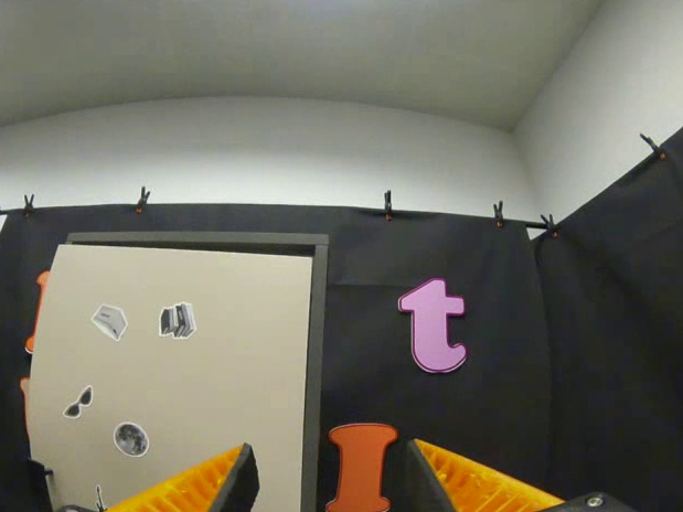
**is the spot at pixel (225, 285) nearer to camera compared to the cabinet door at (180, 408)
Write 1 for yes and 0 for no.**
0

